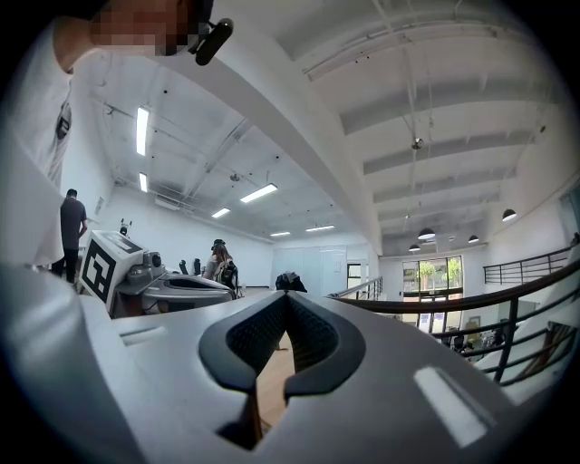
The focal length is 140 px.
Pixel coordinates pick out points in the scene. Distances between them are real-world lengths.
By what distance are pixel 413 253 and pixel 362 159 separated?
5229mm

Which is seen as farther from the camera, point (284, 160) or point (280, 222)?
point (280, 222)

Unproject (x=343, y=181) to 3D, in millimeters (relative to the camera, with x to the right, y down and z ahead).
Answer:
(633, -572, 1548)

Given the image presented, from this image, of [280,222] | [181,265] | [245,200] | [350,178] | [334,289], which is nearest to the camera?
[350,178]

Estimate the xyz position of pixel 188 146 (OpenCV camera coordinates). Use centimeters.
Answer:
(-226.8, -183.4, 234.7)

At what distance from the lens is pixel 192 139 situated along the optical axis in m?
2.189

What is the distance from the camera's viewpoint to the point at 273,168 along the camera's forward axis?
331.1 centimetres

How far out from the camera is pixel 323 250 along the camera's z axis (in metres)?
5.792

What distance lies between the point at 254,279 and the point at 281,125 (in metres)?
6.736

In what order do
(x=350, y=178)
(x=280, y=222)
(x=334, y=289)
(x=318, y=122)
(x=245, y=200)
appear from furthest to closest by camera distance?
(x=280, y=222)
(x=334, y=289)
(x=245, y=200)
(x=350, y=178)
(x=318, y=122)

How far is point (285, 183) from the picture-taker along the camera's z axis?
3928mm

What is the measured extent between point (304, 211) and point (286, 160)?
9.264 feet

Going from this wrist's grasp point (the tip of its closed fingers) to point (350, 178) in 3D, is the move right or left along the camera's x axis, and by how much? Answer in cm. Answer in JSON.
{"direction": "right", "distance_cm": 93.5}

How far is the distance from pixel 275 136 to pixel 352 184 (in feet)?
5.265

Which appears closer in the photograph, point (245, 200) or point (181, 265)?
point (245, 200)

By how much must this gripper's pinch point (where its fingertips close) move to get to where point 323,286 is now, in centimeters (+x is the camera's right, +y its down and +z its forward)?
(134.4, 232.2, 520.9)

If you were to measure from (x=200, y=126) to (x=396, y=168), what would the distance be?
14.398ft

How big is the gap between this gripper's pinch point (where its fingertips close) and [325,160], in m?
1.319

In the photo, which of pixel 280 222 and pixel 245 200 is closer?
pixel 245 200

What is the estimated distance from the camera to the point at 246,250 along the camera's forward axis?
21.416 feet

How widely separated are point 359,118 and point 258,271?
22.740ft

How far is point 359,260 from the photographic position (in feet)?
16.762

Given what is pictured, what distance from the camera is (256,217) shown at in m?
6.406

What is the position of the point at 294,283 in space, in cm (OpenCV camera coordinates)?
(6.2, 94.5, 229.9)

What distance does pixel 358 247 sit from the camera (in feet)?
17.259

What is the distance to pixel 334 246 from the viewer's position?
18.410 feet

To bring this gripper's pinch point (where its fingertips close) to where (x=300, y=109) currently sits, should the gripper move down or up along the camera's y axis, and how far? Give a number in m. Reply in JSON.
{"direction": "up", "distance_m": 1.080}
